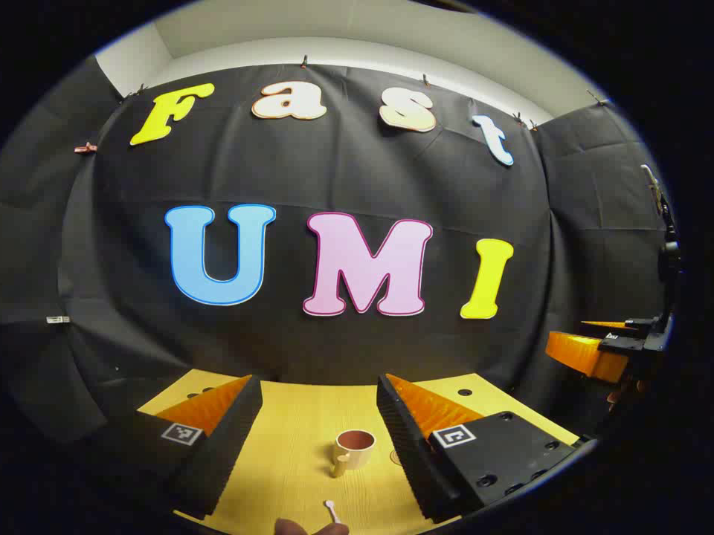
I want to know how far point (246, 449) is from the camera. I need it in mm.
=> Its depth is about 326 millimeters.
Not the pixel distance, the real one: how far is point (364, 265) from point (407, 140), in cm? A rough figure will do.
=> Straight line: 45 centimeters.
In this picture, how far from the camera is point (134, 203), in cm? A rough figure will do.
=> About 47 centimeters from the camera.
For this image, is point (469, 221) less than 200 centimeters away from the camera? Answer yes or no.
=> yes
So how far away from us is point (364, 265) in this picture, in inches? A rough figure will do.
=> Depth: 24 inches.
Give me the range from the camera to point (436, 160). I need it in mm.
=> About 624 millimeters.
